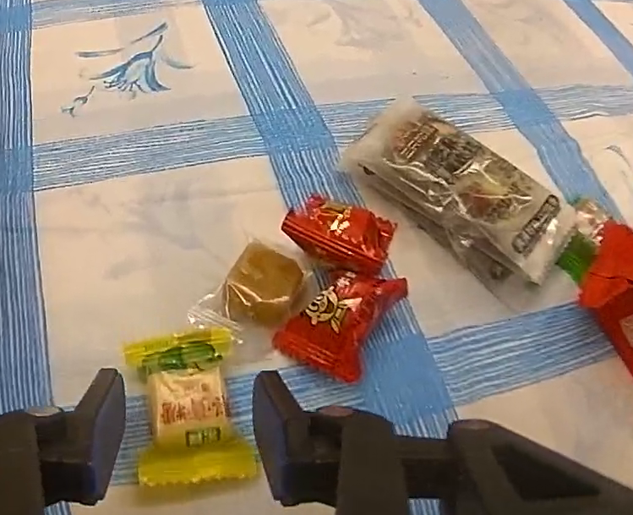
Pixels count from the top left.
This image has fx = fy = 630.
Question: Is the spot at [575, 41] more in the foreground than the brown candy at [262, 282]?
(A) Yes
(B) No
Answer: (B)

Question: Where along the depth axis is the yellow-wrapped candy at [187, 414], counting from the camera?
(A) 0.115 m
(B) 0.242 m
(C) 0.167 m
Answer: (C)

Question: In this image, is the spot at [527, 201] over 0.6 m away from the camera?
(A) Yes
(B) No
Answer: (B)

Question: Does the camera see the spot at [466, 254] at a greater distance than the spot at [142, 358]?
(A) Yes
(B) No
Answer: (A)

